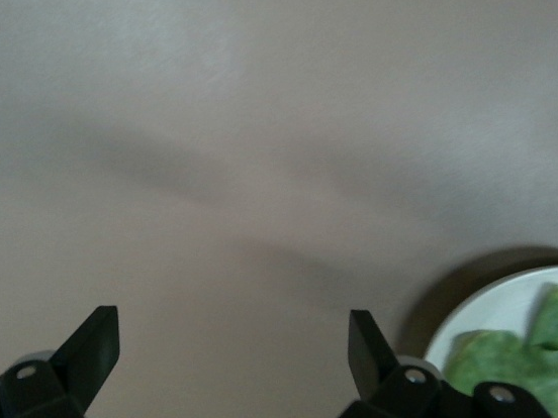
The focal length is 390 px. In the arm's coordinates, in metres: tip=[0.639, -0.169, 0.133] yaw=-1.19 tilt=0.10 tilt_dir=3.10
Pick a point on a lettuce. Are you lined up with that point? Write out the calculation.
Lettuce: at (515, 362)
Going straight down, the gripper lands at: (253, 228)
Gap right in the picture ≈ 0.196 m
Gap up in the picture ≈ -0.102 m
Picture right, in the arm's axes = (cos(yaw), sin(yaw)) = (cos(-1.19), sin(-1.19)) = (0.372, -0.928)
Picture up, in the arm's axes = (-sin(yaw), cos(yaw)) = (0.928, 0.372)
Move = gap right × picture right + gap up × picture up = 0.196 × (0.372, -0.928) + (-0.102) × (0.928, 0.372) = (-0.022, -0.220) m
New position = tip + move = (0.639, -0.169) + (-0.022, -0.220) = (0.617, -0.389) m
Length of the move = √((-0.022)² + (-0.220)²) = 0.221 m
Lined up (within 0.02 m)? 0.221 ≥ 0.02, so no
